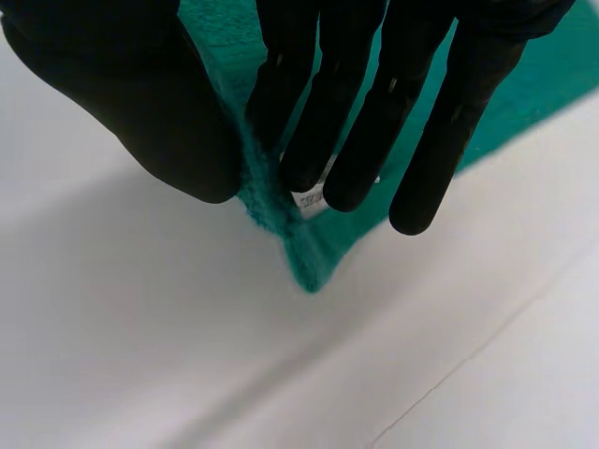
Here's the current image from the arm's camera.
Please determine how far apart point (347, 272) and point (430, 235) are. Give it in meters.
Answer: 0.06 m
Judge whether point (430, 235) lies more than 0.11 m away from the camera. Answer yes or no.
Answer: Yes
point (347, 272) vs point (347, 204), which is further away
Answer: Point (347, 272)
